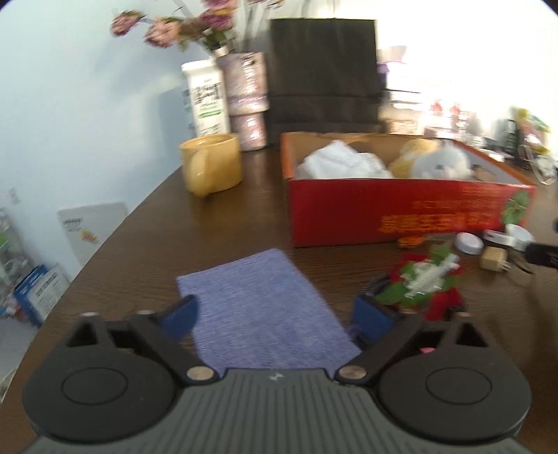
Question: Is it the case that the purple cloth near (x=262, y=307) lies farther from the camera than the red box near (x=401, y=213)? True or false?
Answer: False.

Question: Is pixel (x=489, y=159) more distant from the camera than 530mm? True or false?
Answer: False.

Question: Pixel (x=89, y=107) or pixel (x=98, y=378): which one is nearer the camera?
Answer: Pixel (x=98, y=378).

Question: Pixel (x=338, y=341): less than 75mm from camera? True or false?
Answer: False.

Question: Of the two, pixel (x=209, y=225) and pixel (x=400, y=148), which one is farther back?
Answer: Pixel (x=400, y=148).

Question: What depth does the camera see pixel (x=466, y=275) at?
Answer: 196mm.

